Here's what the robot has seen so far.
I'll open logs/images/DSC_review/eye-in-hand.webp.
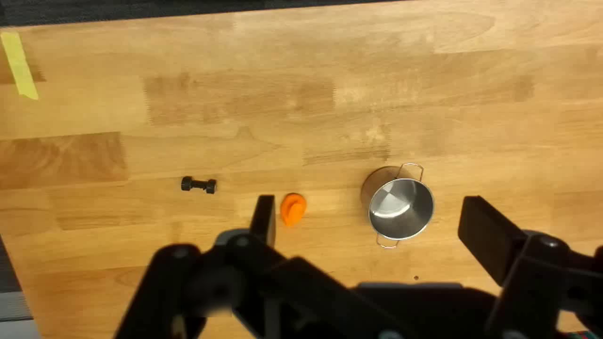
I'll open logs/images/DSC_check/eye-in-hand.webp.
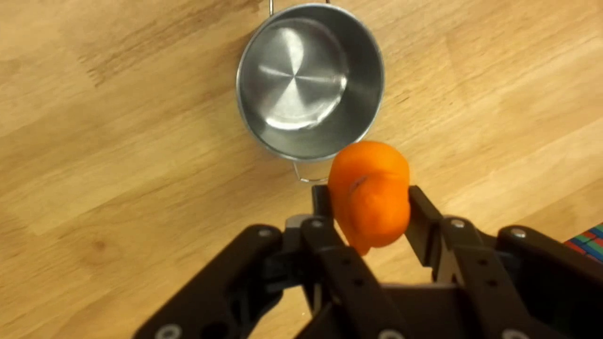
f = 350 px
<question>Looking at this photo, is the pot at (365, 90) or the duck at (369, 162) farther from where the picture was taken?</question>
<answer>The pot.</answer>
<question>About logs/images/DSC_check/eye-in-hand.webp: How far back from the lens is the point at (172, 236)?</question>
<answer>Around 30.9 cm.</answer>
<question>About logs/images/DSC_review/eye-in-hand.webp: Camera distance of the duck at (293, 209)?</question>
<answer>Around 54.2 cm.</answer>
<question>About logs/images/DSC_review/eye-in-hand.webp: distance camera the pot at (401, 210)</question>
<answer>Around 56.0 cm.</answer>
